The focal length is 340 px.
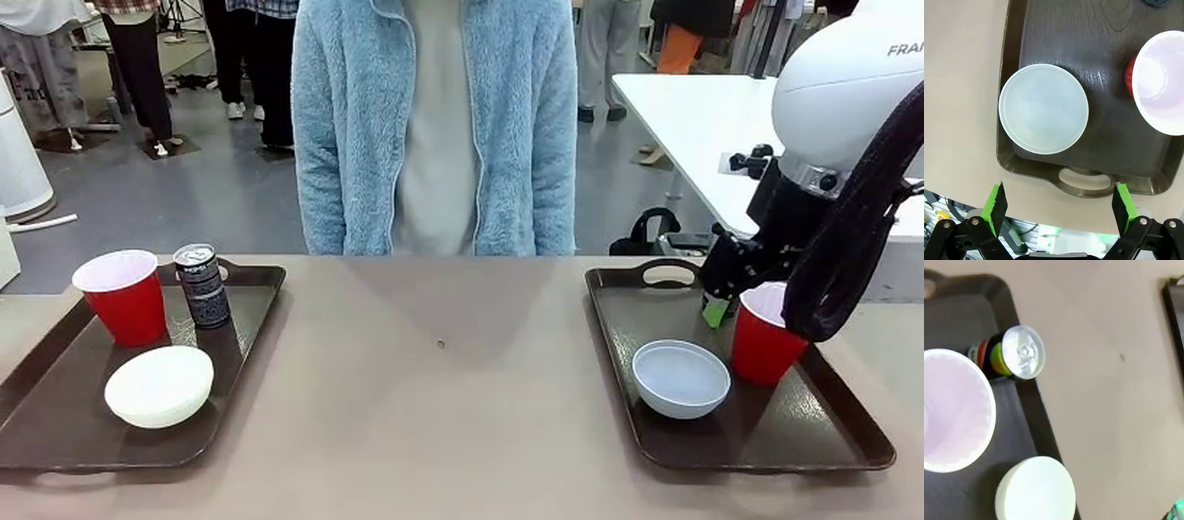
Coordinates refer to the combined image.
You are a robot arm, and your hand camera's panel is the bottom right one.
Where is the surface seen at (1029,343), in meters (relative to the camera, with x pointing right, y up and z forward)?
(-0.025, 0.047, 0.349)

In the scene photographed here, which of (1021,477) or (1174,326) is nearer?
(1021,477)

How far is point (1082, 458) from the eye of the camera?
1.739ft

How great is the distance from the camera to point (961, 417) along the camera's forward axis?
0.318 meters

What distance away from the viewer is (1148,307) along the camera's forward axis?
0.746 m

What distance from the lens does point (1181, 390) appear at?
0.809 meters

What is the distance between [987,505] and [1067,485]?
10.4 cm

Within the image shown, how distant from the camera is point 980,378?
294mm

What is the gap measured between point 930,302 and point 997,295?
9.3 centimetres

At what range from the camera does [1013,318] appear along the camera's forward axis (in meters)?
0.445

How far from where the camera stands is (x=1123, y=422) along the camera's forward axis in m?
0.618

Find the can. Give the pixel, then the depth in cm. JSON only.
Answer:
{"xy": [1015, 353], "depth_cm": 33.9}

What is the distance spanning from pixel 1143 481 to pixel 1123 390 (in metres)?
0.185

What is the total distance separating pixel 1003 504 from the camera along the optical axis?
35.5 centimetres

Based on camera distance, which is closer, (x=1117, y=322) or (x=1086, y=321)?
(x=1086, y=321)

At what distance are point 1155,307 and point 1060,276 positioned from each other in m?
0.313

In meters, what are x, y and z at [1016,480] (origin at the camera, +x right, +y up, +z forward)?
(-0.043, -0.098, 0.369)

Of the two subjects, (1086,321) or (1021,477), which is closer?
(1021,477)
